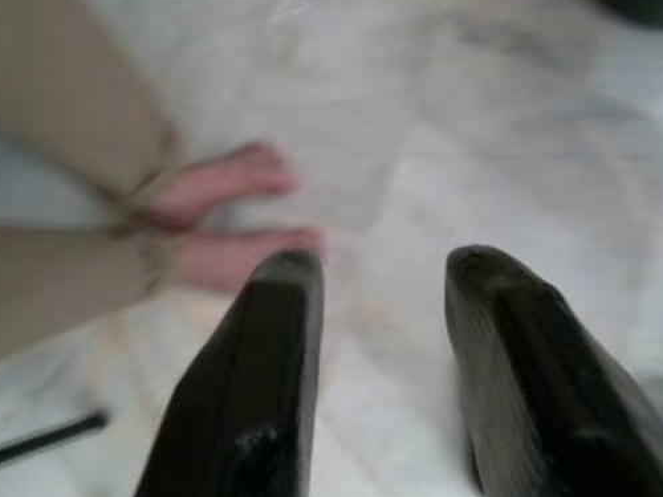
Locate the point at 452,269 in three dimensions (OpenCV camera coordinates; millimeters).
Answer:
(21, 4, 91)

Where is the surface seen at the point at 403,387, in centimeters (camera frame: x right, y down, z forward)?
(8.6, 16.5, 64.5)

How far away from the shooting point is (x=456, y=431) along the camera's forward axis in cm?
63.2

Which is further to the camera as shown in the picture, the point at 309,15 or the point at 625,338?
the point at 309,15

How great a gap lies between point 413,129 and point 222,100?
0.913ft

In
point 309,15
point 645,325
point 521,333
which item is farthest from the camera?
point 309,15

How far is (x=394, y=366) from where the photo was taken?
0.649 meters

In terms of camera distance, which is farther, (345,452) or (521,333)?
(345,452)

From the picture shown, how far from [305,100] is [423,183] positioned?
20.4 cm

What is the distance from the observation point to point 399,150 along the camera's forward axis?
69.0cm

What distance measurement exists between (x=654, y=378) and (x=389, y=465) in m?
0.318

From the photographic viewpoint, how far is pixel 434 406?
0.637 m

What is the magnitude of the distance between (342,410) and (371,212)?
0.799ft

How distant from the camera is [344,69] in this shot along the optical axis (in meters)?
0.729

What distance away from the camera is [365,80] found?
0.722 metres

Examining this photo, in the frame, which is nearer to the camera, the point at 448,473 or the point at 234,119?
the point at 448,473

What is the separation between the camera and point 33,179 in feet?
2.675

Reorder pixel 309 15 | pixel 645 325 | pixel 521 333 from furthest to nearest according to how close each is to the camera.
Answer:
1. pixel 309 15
2. pixel 645 325
3. pixel 521 333

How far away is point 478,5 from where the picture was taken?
749mm

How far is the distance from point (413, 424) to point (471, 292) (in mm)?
598

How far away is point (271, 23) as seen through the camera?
0.758 metres

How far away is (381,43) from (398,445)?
20.70 inches

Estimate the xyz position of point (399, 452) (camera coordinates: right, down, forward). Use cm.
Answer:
(8.1, 24.0, 63.9)
